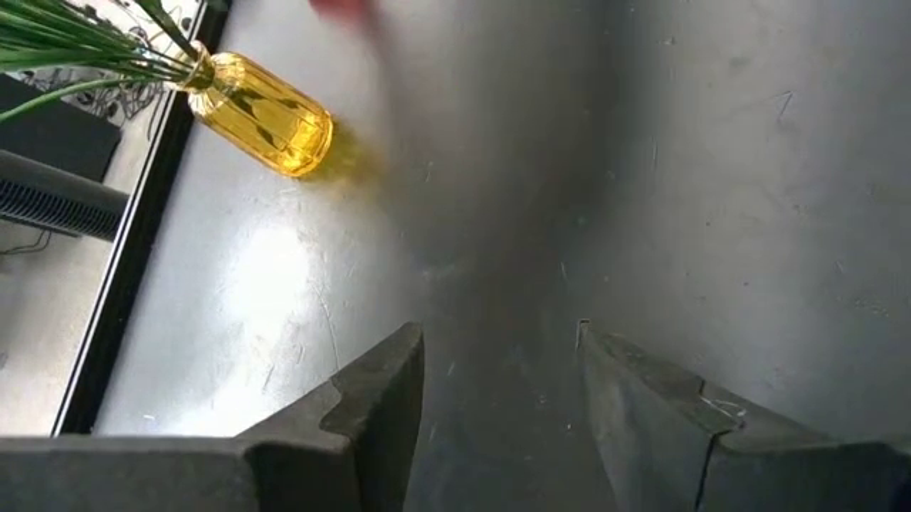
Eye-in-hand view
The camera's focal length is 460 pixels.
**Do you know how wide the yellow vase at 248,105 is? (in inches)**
Just about 2.2 inches.

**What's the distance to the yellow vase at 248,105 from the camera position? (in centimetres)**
I'd estimate 31.6 centimetres.

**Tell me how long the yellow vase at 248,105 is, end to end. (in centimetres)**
Estimated 10.3 centimetres.

